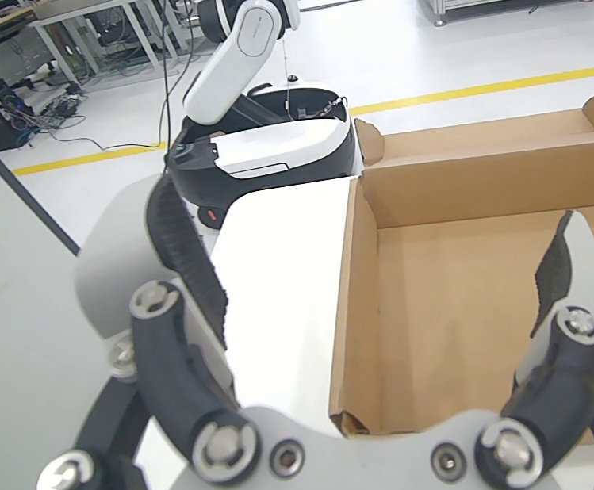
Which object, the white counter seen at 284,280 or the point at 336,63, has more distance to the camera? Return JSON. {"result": "point at 336,63"}
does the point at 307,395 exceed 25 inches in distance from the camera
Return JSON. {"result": false}
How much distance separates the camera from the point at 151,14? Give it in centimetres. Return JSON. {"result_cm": 313.1}
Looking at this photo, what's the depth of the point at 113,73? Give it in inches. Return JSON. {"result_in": 133.2}
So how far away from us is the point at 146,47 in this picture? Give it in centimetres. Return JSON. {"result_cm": 310.4}
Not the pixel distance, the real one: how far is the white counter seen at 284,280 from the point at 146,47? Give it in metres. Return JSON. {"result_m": 3.403}
